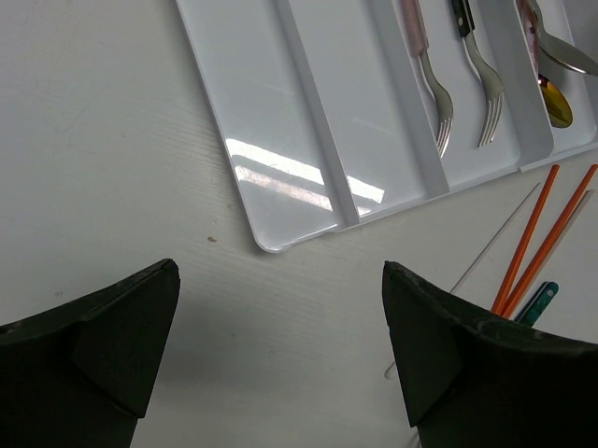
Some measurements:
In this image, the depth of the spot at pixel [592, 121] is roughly 35 cm.
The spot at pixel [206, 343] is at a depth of 29 cm.
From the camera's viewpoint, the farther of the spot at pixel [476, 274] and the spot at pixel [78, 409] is the spot at pixel [476, 274].
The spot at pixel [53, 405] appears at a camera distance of 7 cm.
